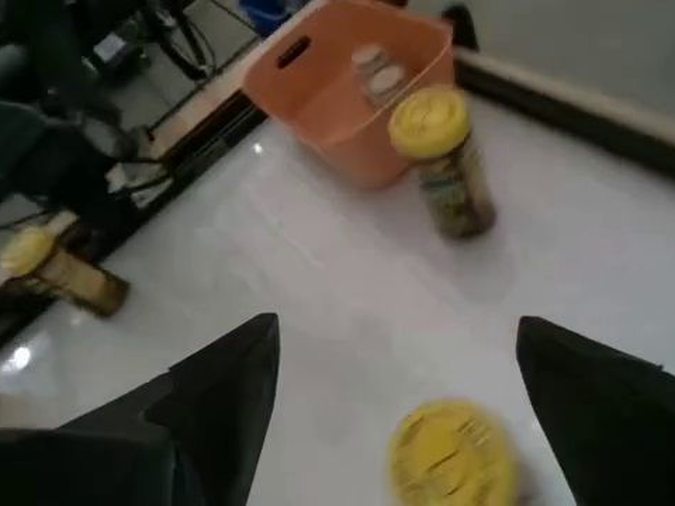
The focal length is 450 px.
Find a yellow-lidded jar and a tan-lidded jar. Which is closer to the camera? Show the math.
Yellow-lidded jar: at (431, 135), depth ≈ 26.8 cm
Tan-lidded jar: at (34, 259), depth ≈ 38.7 cm
Depths: 26.8 < 38.7
Answer: yellow-lidded jar
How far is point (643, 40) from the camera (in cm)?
148.5
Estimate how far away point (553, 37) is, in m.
1.661
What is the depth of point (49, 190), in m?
0.452
